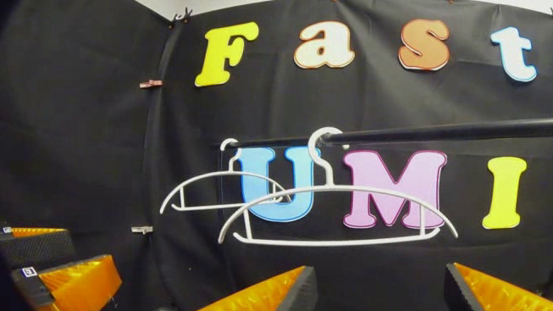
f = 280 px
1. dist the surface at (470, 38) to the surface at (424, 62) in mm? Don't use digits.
Two hundred fifty-seven millimetres.
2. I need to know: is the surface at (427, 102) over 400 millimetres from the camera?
Yes.
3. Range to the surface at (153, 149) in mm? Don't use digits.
One thousand sixty-six millimetres.
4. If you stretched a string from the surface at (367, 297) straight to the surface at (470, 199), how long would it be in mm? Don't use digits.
Five hundred sixty-one millimetres.
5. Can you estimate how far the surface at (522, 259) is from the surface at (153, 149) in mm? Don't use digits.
One thousand five hundred forty-one millimetres.
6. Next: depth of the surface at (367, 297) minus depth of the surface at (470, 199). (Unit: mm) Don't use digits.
One hundred twenty-two millimetres.
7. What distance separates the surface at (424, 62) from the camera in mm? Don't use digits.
Eight hundred thirty-four millimetres.
